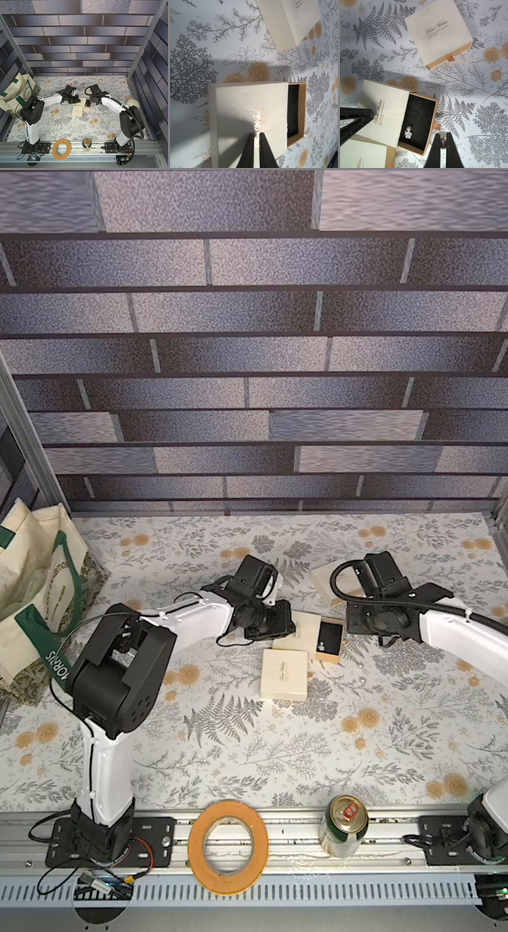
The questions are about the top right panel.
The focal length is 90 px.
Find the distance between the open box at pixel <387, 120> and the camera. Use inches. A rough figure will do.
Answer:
7in
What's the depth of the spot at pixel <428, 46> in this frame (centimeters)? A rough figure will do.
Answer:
16cm
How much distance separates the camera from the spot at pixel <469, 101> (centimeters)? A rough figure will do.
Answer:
17cm
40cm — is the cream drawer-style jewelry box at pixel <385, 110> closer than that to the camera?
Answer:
yes
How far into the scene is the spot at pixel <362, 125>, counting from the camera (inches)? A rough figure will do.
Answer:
7in
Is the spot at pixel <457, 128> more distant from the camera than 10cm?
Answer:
yes
